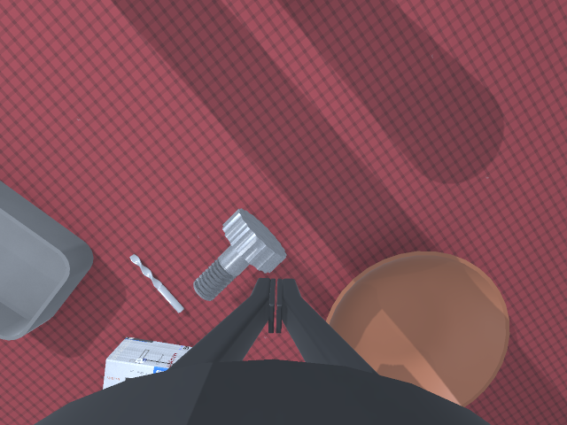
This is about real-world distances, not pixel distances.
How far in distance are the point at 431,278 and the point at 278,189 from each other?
14.4 centimetres

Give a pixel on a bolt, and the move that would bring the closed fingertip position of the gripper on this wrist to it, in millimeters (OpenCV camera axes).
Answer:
[247, 248], offset (-19, -16, 32)

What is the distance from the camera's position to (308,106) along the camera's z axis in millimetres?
190

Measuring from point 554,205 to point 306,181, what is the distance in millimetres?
206

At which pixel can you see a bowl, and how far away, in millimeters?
[426, 323], 215 millimeters

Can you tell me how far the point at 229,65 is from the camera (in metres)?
0.184

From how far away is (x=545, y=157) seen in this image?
0.201m

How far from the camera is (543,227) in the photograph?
0.209 metres

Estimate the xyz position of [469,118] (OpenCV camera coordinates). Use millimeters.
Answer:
(144, -73, 194)

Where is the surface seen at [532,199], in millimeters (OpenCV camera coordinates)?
(204, -11, 205)

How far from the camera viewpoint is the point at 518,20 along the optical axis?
0.185 metres

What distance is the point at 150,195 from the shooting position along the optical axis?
0.196 metres

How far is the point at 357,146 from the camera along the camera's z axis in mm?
195

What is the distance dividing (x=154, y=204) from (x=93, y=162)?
55 mm

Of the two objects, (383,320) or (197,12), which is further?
(383,320)

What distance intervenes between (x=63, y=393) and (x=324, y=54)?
355 millimetres

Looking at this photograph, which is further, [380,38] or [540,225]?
[540,225]

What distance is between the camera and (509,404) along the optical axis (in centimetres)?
23.4
